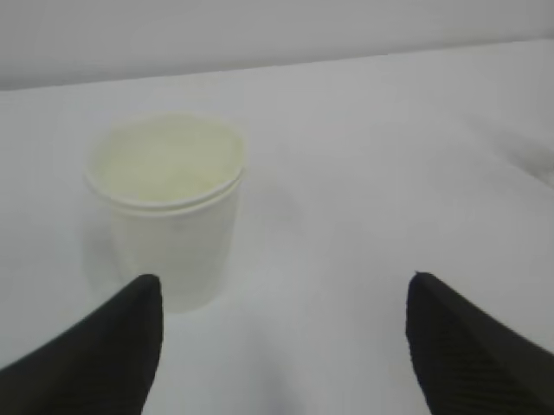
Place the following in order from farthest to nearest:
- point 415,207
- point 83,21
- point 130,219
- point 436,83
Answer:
point 436,83 > point 83,21 > point 415,207 > point 130,219

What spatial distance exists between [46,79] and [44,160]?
14.6cm

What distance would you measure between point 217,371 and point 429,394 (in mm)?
125

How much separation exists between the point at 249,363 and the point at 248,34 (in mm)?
373

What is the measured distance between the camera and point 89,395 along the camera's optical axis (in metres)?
0.07

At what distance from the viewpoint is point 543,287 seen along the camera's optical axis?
257 millimetres

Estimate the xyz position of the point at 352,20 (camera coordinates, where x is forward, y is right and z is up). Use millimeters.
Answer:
(517, 91, 209)

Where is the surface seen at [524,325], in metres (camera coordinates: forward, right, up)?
(0.233, 0.134, -0.072)

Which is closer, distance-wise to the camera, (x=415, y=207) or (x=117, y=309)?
(x=117, y=309)

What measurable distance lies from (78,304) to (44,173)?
0.12 meters

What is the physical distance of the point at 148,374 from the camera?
0.10 metres

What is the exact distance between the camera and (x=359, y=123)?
1.315ft

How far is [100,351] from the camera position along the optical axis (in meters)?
0.08

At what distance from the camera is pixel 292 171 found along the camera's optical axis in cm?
32.9

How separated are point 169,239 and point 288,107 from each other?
26.1 cm

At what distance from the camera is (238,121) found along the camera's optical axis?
1.255ft

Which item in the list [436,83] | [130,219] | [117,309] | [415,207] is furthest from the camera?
[436,83]

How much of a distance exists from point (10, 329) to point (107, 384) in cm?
15.7

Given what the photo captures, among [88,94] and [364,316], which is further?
[88,94]

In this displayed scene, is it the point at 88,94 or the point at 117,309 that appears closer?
the point at 117,309

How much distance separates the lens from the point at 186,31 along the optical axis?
44.1 cm

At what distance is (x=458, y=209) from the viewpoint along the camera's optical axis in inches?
12.22

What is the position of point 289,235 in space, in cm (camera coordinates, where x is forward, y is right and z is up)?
(27.2, 0.8, -2.7)
